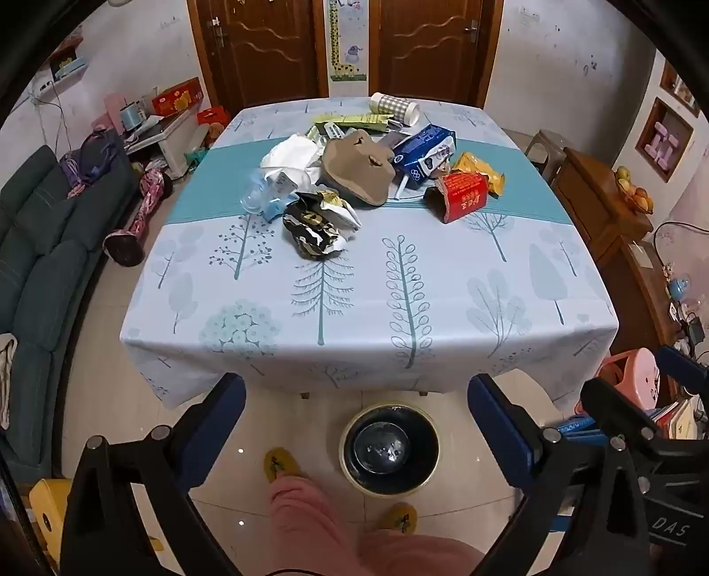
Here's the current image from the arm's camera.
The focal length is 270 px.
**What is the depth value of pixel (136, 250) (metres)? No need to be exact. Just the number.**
1.09

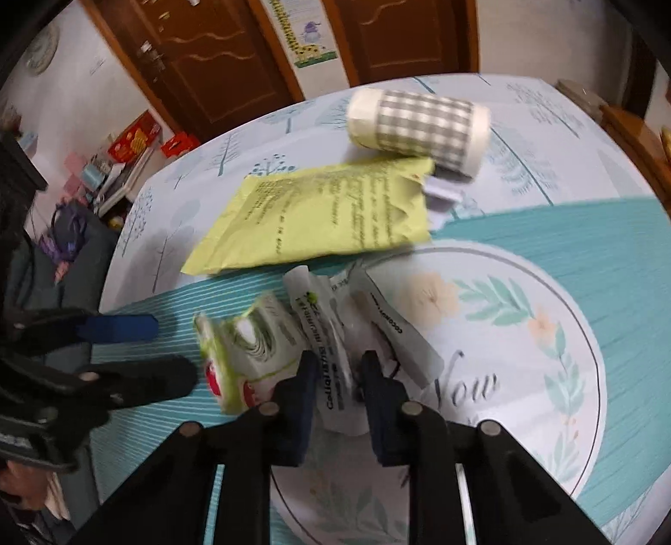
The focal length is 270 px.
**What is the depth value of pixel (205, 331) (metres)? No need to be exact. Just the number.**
0.12

